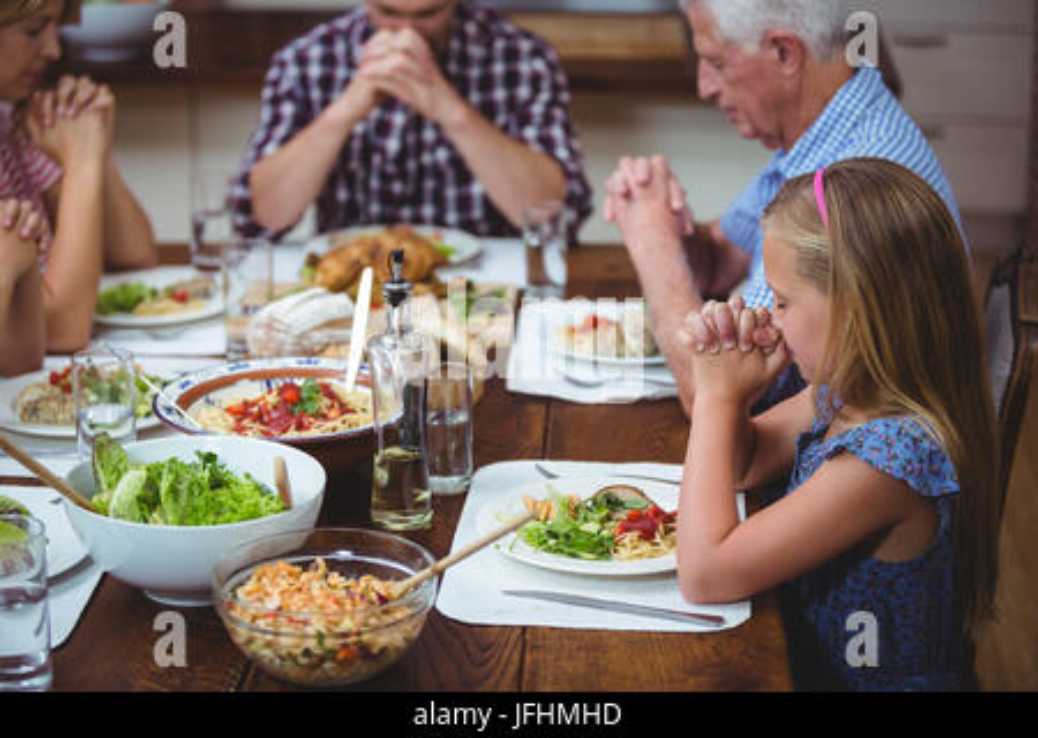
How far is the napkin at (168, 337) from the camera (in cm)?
197.0
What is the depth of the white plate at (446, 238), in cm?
247.9
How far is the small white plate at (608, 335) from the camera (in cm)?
196.7
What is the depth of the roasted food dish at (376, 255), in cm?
215.2
